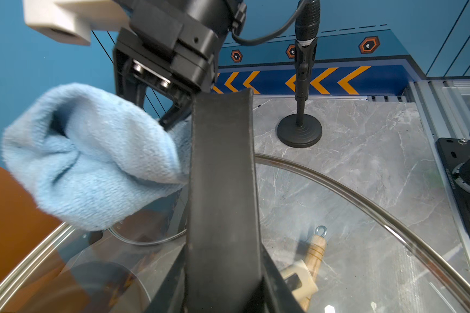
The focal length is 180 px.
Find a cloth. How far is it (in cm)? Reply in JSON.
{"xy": [95, 160], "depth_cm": 13.0}
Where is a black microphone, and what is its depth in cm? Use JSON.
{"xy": [299, 129], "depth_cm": 48.9}
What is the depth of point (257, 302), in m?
0.066
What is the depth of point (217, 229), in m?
0.073
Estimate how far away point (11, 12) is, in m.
0.329
